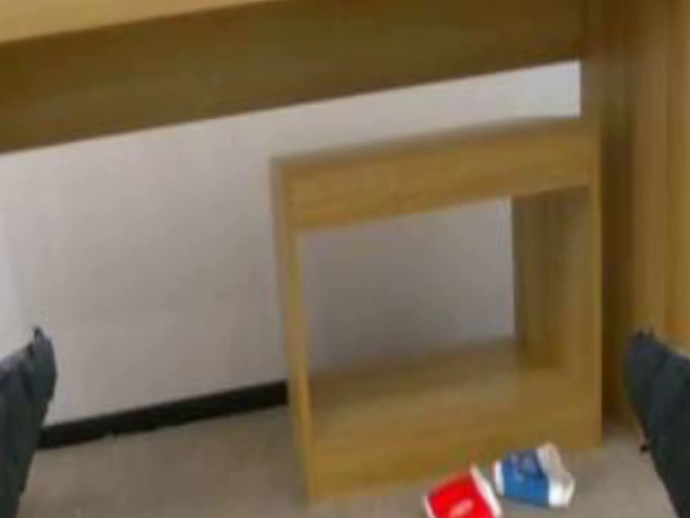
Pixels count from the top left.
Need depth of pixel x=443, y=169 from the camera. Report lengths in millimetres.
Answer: In this image, the depth of pixel x=443, y=169 is roughly 1299 millimetres.
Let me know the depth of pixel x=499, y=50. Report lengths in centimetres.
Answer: The camera is separated from pixel x=499, y=50 by 147.8 centimetres.
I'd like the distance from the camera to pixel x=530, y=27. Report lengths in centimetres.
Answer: The z-distance from the camera to pixel x=530, y=27 is 147.3 centimetres.
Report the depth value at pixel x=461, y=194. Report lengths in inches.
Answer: Pixel x=461, y=194 sits 51.4 inches from the camera.
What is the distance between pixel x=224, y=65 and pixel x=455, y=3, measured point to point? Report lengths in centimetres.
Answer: Measured in 3D, the distance from pixel x=224, y=65 to pixel x=455, y=3 is 45.0 centimetres.
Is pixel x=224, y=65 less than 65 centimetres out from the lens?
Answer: no
